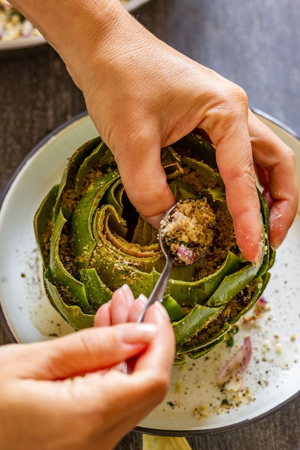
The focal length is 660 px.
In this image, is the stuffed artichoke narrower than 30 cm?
Yes.

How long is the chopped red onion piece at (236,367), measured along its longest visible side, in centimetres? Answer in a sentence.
Physically, the chopped red onion piece at (236,367) is about 3.4 cm in length.

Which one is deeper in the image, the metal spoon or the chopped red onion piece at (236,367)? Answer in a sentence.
Between the metal spoon and the chopped red onion piece at (236,367), the one that lies farther from the camera is the chopped red onion piece.

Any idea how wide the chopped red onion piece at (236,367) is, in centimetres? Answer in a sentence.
In reality, the chopped red onion piece at (236,367) is 1.4 cm wide.

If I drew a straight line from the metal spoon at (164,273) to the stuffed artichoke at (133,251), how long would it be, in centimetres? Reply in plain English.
Straight-line distance, the metal spoon at (164,273) to the stuffed artichoke at (133,251): 2.6 cm.

